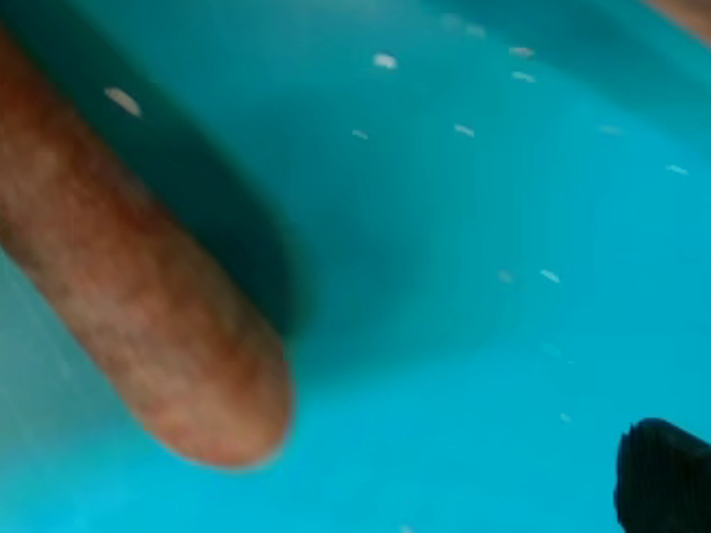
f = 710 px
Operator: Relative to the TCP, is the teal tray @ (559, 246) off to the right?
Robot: yes
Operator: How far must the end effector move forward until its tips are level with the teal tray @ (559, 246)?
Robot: ~62 mm
